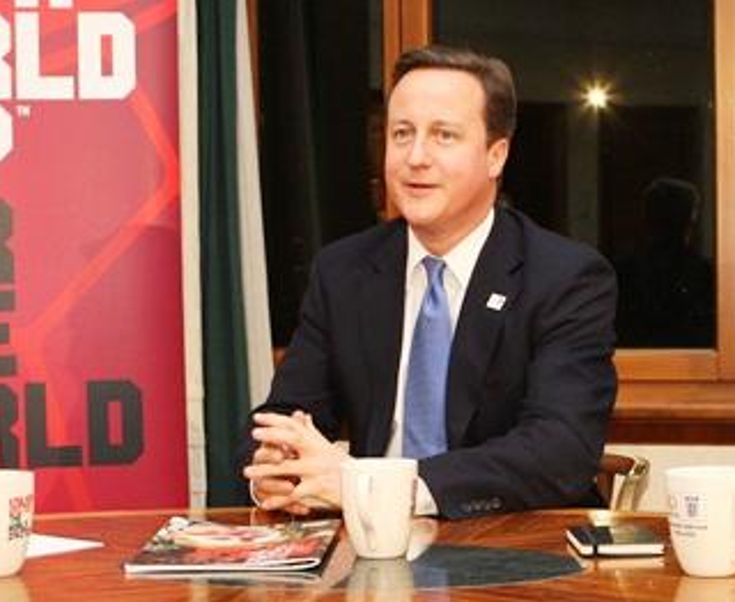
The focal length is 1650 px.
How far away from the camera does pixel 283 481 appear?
2107 mm

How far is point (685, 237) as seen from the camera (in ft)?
14.3

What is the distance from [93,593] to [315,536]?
0.34 m

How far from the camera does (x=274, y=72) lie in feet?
15.3

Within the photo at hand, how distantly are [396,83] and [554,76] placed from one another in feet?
5.95

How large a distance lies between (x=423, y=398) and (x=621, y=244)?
2093mm

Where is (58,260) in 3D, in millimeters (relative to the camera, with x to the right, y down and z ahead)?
(-674, -87, 3629)

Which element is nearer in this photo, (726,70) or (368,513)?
(368,513)

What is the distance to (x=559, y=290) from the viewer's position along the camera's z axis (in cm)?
250

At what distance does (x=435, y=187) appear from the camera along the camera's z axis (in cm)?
258

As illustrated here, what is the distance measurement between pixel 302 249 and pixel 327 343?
2100 mm

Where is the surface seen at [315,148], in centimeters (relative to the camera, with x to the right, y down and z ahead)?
(-15, -44, 474)

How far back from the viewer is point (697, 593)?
1493 millimetres

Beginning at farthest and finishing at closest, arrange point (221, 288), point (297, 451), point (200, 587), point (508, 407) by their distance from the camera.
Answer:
point (221, 288)
point (508, 407)
point (297, 451)
point (200, 587)

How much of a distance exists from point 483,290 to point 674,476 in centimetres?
93

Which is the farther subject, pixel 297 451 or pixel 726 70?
pixel 726 70

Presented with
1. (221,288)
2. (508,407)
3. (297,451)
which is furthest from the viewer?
(221,288)

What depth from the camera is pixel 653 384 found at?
14.1 ft

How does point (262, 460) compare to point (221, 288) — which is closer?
point (262, 460)

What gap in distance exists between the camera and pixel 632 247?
14.6 ft

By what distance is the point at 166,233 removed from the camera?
145 inches

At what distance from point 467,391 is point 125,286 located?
1.38 m

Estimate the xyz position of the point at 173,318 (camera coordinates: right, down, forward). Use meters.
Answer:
(-0.43, 0.04, 3.70)
